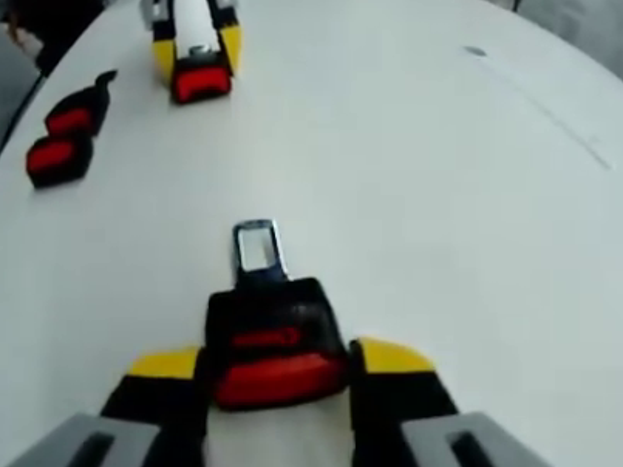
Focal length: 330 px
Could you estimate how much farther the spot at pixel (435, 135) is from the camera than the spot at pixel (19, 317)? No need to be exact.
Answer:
113 mm
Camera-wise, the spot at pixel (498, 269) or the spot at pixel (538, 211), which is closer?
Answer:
the spot at pixel (498, 269)
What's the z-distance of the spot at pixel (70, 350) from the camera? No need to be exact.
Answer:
117 mm
